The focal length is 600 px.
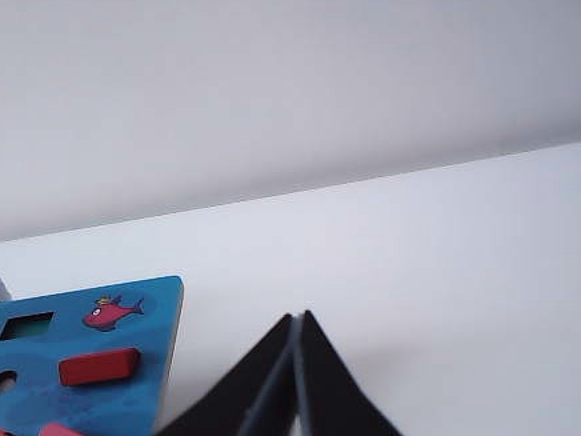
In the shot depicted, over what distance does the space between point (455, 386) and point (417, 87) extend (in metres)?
0.342

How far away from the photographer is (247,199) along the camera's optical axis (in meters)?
0.639

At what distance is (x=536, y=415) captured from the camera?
268 millimetres

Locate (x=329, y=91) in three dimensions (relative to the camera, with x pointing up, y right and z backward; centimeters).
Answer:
(12.1, 3.8, -57.7)

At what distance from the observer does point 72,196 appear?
2.165 ft

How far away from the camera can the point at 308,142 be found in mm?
604

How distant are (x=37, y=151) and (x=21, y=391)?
1.308 ft

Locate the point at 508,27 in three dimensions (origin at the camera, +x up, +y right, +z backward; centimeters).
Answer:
(17.0, 19.4, -53.2)

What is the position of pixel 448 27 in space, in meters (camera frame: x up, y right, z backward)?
(0.171, 0.142, -0.538)

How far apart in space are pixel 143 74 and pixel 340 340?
1.175 ft

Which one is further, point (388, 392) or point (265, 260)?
point (265, 260)

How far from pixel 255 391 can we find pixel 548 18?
1.754 ft

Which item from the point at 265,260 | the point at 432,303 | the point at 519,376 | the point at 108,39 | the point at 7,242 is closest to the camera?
the point at 519,376

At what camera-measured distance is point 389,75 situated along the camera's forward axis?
56.4cm

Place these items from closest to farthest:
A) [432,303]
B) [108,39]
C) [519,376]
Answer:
[519,376], [432,303], [108,39]

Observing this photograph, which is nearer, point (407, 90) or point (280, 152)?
point (407, 90)

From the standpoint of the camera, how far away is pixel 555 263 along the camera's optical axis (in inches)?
14.78

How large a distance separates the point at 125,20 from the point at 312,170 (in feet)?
0.726

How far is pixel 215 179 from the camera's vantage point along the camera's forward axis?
633 mm

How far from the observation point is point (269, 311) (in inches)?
15.75

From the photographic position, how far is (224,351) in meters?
0.373

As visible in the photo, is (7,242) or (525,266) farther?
(7,242)

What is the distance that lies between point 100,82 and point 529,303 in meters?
0.446
